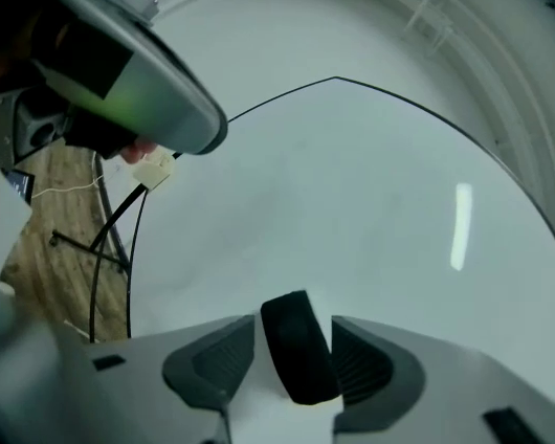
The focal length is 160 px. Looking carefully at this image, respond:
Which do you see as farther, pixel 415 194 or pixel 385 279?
pixel 415 194

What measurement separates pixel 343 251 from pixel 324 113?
1.169 ft

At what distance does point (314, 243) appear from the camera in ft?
0.63

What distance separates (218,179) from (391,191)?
1.091 ft

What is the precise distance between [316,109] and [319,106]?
0.02 meters

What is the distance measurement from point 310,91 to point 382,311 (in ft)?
2.08

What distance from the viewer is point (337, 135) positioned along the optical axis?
0.29 meters

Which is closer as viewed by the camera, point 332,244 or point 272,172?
point 332,244

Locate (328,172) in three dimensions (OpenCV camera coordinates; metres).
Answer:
(0.082, -0.082, 0.245)

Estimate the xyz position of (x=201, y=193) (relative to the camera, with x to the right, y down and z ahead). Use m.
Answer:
(-0.171, -0.066, 0.341)

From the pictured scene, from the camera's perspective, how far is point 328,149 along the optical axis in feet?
0.90

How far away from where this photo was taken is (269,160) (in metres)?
0.31

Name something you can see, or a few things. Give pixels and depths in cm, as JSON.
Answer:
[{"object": "eraser", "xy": [300, 347], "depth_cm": 12.8}]

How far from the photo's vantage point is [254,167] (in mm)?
317

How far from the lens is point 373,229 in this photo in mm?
174

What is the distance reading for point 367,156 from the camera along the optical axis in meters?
0.23

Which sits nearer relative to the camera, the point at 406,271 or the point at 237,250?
the point at 406,271

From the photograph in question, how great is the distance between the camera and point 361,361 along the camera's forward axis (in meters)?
0.06
